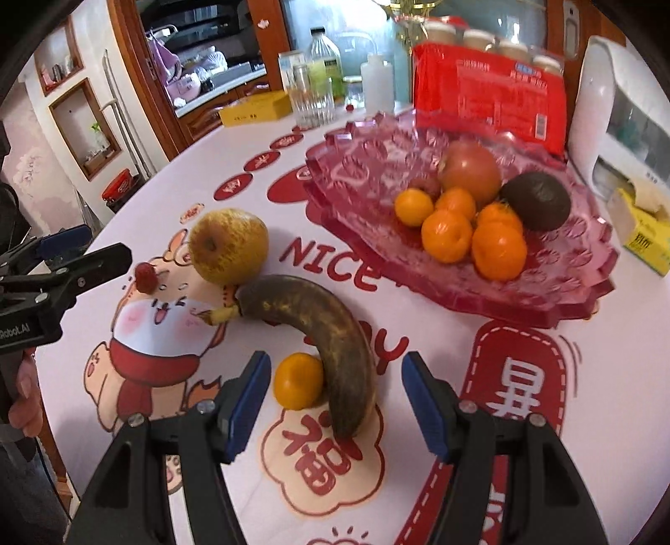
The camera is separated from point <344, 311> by 0.16 m.
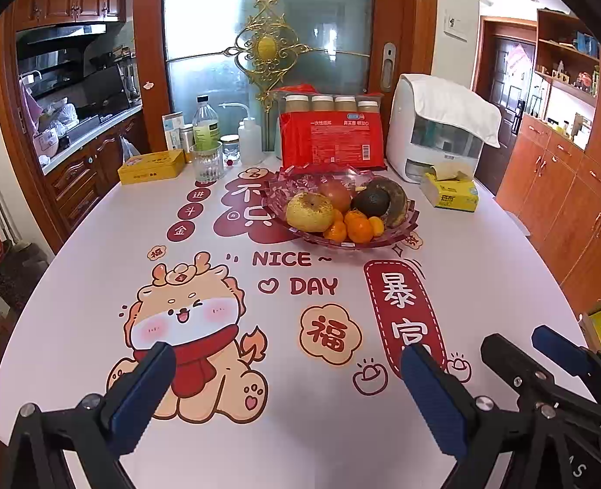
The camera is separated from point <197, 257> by 0.42 m.
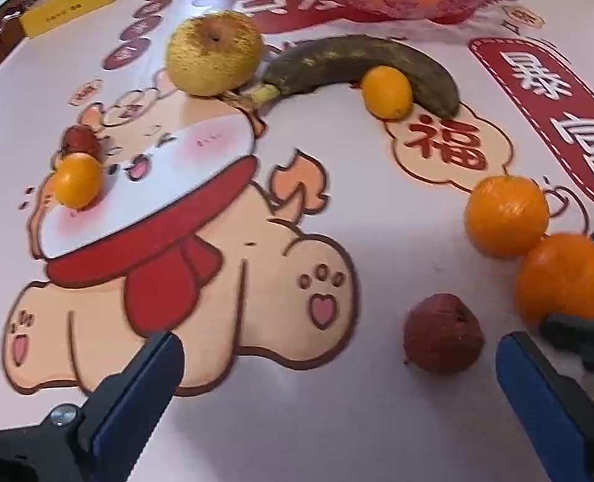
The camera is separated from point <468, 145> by 0.21 m.
